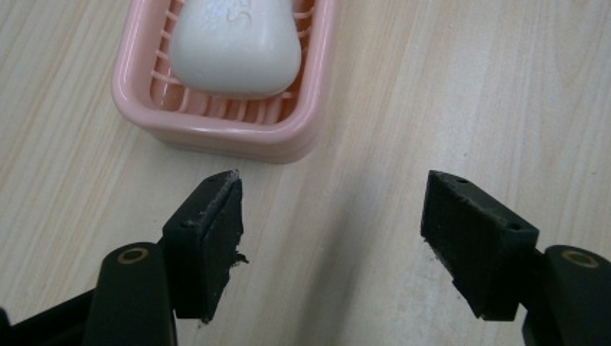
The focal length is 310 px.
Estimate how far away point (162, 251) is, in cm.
6.7
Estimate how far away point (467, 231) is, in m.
0.08
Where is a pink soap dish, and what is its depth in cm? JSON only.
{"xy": [264, 130], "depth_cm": 12.1}
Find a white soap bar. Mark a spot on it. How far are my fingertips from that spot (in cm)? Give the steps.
Where the fingertips would meet: pixel (332, 193), depth ≈ 11.4 cm
White soap bar: pixel (234, 42), depth ≈ 10.9 cm
Ahead = object depth - fingertip depth = 10.9 - 11.4 = -0.5 cm
Right of the fingertips ≈ -3.4 cm
Down from the fingertips ≈ -5.3 cm
Distance = sqrt(ahead^2 + right^2 + down^2) = sqrt((-0.5)^2 + (-3.4)^2 + (-5.3)^2) = 6.3 cm
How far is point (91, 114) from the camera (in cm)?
15.8
